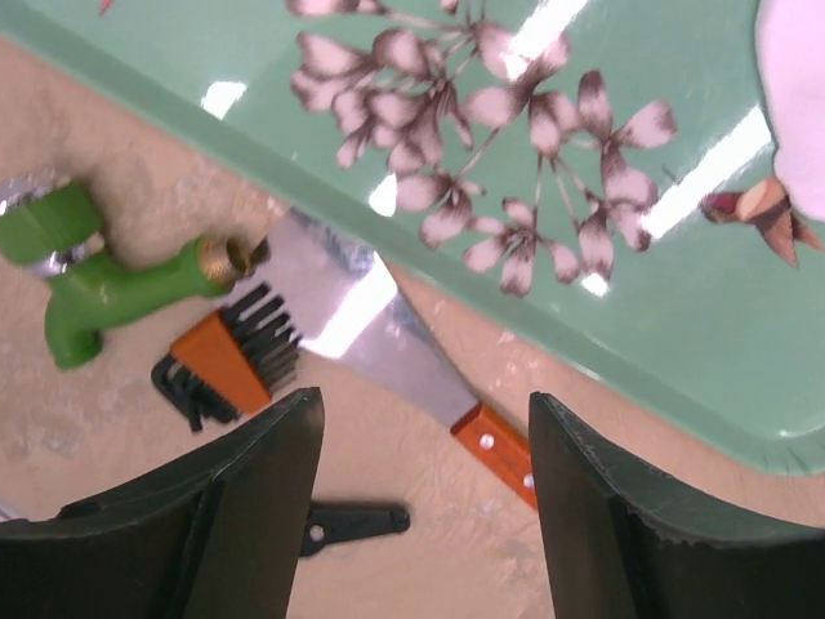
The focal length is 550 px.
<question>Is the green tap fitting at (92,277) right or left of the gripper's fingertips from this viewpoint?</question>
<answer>Left.</answer>
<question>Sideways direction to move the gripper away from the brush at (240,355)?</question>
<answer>Right.</answer>
